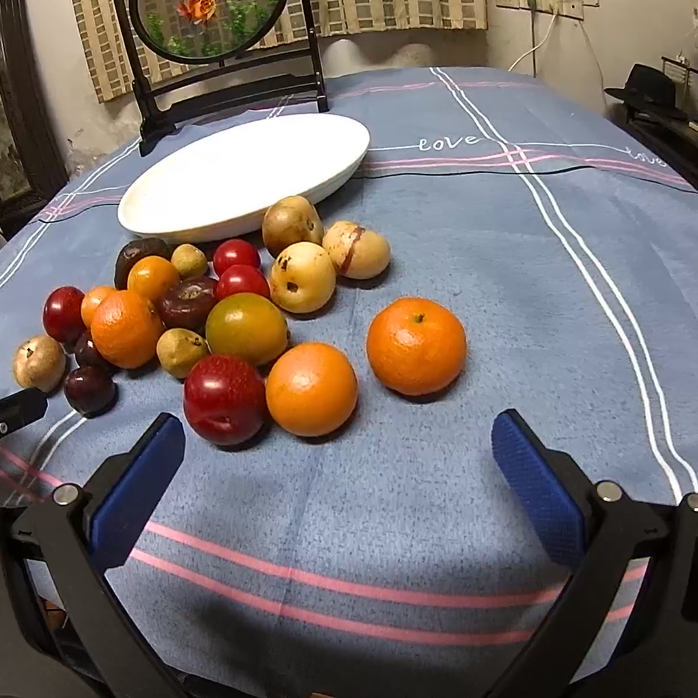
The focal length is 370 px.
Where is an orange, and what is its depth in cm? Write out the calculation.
Pixel: (311, 389)
Endpoints: (311, 342), (311, 437)
Apparent span = 437 - 342 = 95 px
True span ≈ 3.8 cm
Distance from the camera = focal length * true span / apparent span = 370 * 3.8 / 95 = 14.8 cm
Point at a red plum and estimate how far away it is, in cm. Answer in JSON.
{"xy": [223, 400], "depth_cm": 13.9}
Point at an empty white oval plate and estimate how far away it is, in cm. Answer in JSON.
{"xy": [248, 181], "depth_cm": 35.2}
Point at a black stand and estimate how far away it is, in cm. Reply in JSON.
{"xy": [219, 37], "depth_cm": 50.4}
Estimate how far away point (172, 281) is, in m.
0.221
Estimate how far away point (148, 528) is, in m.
0.117
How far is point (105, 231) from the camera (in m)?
0.347
